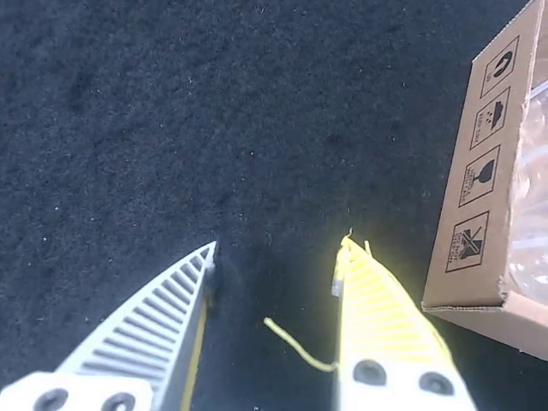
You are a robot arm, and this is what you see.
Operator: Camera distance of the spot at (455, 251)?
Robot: About 16.3 centimetres
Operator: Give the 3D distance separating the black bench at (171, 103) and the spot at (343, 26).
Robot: About 10.5 centimetres
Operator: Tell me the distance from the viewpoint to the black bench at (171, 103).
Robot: About 18.8 centimetres
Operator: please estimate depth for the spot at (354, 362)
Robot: About 8.0 centimetres
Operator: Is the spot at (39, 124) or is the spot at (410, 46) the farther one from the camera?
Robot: The spot at (410, 46)
